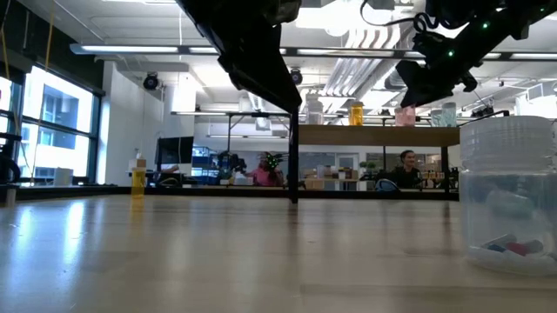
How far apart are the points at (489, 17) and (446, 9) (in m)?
0.067
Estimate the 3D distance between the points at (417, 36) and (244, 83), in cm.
36.7
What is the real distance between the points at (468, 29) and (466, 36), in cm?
1.1
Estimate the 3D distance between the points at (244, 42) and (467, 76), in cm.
48.3
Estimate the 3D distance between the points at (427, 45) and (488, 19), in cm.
9.8
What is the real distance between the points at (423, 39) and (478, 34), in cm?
8.7
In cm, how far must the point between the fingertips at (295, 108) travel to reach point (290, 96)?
2.9
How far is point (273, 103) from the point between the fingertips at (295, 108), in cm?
3.1
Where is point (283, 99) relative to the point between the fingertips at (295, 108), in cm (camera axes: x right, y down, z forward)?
-1.5, -0.4, -2.8
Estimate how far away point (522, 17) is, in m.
0.441
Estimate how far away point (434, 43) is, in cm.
51.3
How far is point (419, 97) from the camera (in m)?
0.541
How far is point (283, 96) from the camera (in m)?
0.301
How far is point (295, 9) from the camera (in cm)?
32.3
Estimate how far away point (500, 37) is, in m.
0.436
